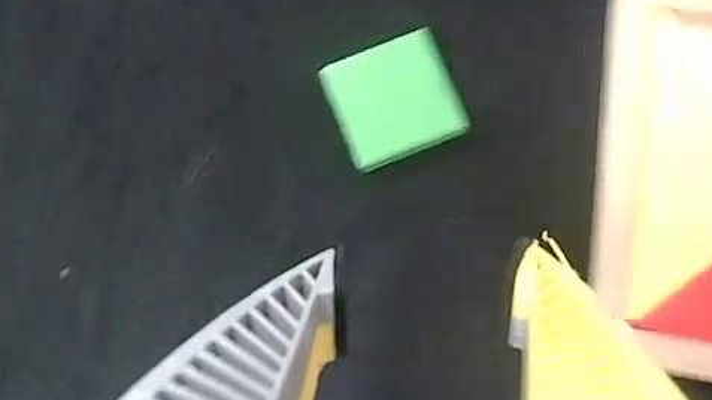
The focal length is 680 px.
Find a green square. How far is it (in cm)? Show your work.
Location: (391, 94)
Endpoints: (338, 122), (449, 78)
Apparent span = sqrt((449 - 338)**2 + (122 - 78)**2) = 119 px
Physical span ~ 3.7 cm
Depth = focal length * physical span / apparent span = 680 * 3.7 / 119 = 21.1 cm
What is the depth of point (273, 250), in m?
0.21
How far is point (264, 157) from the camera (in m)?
0.22
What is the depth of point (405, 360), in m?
0.20
